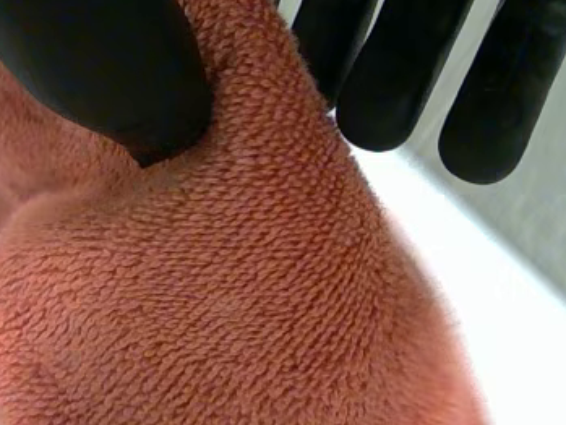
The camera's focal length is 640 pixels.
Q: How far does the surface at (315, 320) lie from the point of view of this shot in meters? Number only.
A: 0.085
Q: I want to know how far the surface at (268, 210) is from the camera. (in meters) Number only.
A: 0.082
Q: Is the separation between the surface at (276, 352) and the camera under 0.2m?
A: Yes
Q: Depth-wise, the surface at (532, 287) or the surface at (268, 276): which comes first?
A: surface at (268, 276)
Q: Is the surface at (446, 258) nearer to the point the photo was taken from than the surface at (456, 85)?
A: Yes
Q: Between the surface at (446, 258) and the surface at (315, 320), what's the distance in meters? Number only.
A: 0.461
